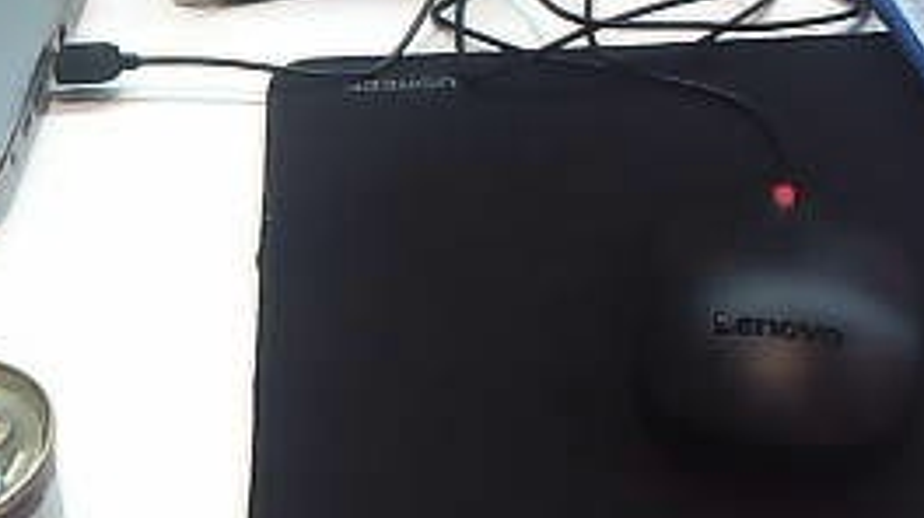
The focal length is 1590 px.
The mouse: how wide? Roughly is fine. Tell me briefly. About 6 cm.
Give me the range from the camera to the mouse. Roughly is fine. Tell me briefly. Approximately 33 cm.
